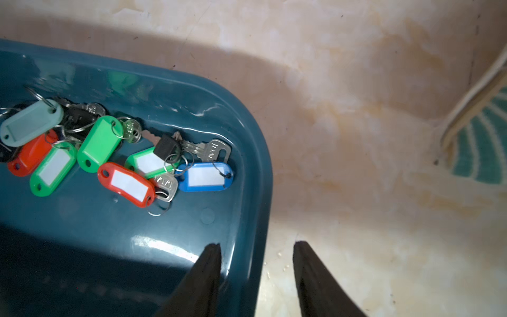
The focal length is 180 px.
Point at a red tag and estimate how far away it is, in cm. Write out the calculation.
Position in the image: (118, 178)
Endpoints: (99, 167), (154, 199)
Apparent size = √((154 - 99)² + (199 - 167)²) = 64 px
Physical size ≈ 5.0 cm
Depth = focal length × physical size / apparent size = 180 × 5.0 / 64 = 14.1 cm
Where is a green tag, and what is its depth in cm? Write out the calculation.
Position in the image: (101, 142)
Endpoints: (83, 170), (116, 118)
Apparent size = √((116 - 83)² + (170 - 118)²) = 62 px
Physical size ≈ 4.9 cm
Depth = focal length × physical size / apparent size = 180 × 4.9 / 62 = 14.2 cm
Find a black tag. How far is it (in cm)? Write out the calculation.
Position in the image: (168, 147)
Endpoints: (158, 142), (180, 157)
Apparent size = √((180 - 158)² + (157 - 142)²) = 27 px
Physical size ≈ 2.1 cm
Depth = focal length × physical size / apparent size = 180 × 2.1 / 27 = 14.0 cm
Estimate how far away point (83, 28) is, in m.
0.156
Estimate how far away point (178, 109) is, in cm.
13.5
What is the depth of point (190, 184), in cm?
14.5
